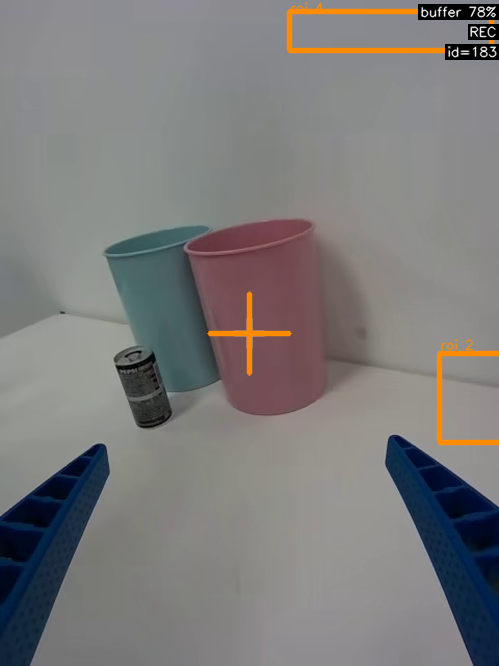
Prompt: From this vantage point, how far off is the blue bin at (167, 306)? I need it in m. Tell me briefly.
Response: 0.568m.

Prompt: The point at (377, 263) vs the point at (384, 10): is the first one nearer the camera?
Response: no

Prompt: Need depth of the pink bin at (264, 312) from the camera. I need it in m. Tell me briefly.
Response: Estimated at 0.470m.

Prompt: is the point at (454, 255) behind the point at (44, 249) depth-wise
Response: no

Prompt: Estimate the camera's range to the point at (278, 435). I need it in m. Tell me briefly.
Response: 0.494m, roughly.

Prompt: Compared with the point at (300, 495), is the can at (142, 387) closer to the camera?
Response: no

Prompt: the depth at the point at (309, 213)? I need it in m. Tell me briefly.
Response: Looks like 0.554m.

